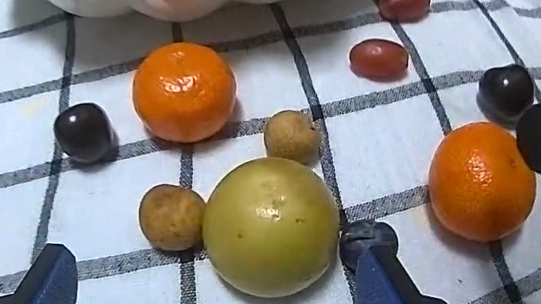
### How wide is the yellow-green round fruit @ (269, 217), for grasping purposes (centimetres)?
4.4cm

